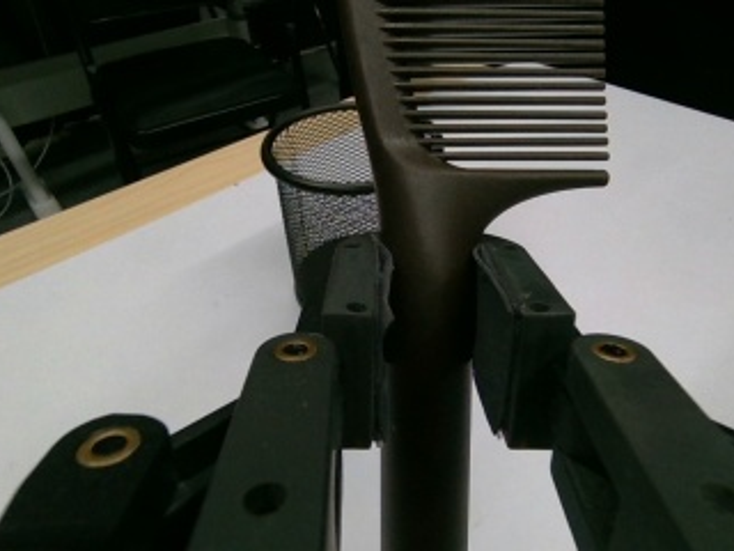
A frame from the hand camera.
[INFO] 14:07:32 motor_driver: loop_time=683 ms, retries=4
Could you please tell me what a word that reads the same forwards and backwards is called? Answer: A word that reads the same forwards and backwards is called a palindrome.
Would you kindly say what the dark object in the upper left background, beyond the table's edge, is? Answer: It looks like a black chair.
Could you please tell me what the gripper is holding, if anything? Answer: The gripper is holding a dark brown comb by its handle.
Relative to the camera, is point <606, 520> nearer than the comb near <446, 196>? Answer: Yes
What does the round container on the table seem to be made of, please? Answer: Black metal mesh.
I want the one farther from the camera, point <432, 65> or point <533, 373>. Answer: The farther one is point <432, 65>.
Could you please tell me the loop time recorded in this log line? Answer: 683 ms
